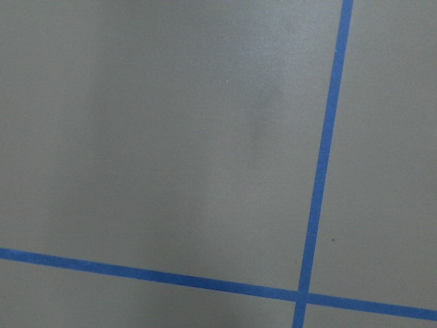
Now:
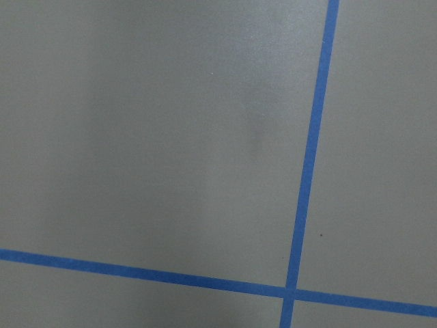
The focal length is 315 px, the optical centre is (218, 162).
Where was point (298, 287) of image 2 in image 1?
[310, 291]
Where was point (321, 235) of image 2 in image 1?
[333, 240]
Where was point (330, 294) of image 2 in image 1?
[342, 299]
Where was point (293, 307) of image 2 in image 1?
[305, 311]
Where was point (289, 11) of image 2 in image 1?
[303, 21]
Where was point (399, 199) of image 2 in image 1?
[410, 205]
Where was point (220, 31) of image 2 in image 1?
[235, 40]
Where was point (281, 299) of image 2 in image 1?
[293, 303]
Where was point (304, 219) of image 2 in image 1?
[316, 223]
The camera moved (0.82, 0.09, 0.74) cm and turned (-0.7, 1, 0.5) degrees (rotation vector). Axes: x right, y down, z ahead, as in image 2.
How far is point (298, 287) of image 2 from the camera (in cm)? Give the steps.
Match in image 1: (310, 291)
Lens distortion: small
Corrected for the turn = (310, 291) rotated by (0.7, -1, -0.5) degrees = (305, 285)
Shift in x = 305 - 298 = 7 px, too small to triangulate
Depth by eye ≈ 29.1 cm
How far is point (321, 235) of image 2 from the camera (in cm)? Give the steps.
Match in image 1: (333, 240)
Lens distortion: small
Corrected for the turn = (333, 240) rotated by (0.7, -1, -0.5) degrees = (327, 234)
Shift in x = 327 - 321 = 6 px, too small to triangulate
Depth by eye ≈ 29.2 cm
